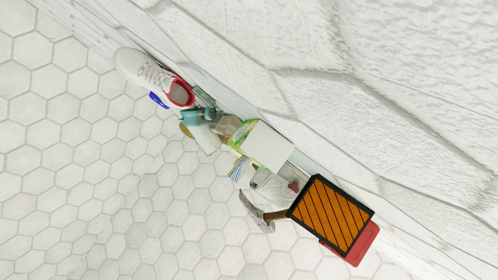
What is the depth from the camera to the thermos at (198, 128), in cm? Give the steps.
Edge pixels: (198, 107), (207, 156)
Actual size parallel to the image plane ≈ 15.3 cm
Apparent size = √((207 − 198)² + (156 − 107)²) = 50 px
Focal length ≈ 360 px
Depth = focal length × actual size / apparent size = 360 × 15.3 / 50 = 110.2 cm
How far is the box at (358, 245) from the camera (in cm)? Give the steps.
Edge pixels: (370, 220), (344, 260)
Actual size parallel to the image plane ≈ 15.3 cm
Apparent size = √((370 − 344)² + (260 − 220)²) = 48 px
Depth = focal length × actual size / apparent size = 360 × 15.3 / 48 = 114.8 cm
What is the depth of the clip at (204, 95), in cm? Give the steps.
Edge pixels: (192, 87), (215, 106)
Actual size parallel to the image plane ≈ 7.8 cm
Apparent size = √((215 − 192)² + (106 − 87)²) = 30 px
Depth = focal length × actual size / apparent size = 360 × 7.8 / 30 = 93.6 cm
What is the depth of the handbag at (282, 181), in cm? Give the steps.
Edge pixels: (256, 168), (296, 196)
Actual size parallel to the image plane ≈ 15.9 cm
Apparent size = √((296 − 256)² + (196 − 168)²) = 49 px
Depth = focal length × actual size / apparent size = 360 × 15.9 / 49 = 116.8 cm
